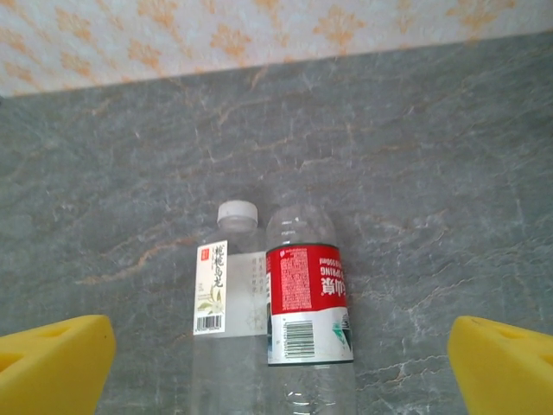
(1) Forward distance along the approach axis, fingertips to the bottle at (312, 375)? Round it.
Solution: 9 centimeters
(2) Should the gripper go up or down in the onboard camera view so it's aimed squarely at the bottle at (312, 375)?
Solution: Down
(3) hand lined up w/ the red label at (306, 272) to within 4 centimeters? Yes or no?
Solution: No
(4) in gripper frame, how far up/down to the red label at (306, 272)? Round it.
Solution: Down by 9 centimeters
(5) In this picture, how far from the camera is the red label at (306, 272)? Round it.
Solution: 27 centimeters
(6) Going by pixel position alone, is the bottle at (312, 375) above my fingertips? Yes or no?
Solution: No
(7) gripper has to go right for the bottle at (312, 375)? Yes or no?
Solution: Yes
